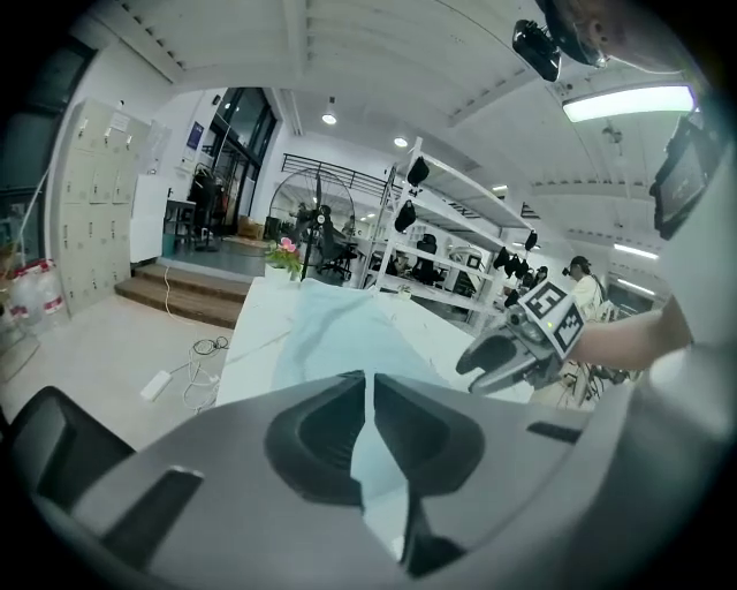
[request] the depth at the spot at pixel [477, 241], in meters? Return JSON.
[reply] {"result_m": 2.061}
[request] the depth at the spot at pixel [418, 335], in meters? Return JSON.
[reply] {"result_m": 0.478}
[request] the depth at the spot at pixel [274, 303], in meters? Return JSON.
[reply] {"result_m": 0.423}
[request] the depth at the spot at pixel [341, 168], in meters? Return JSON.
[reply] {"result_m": 6.270}
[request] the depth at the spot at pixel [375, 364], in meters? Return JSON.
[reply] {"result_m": 0.309}
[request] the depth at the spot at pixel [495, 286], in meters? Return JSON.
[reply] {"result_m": 2.443}
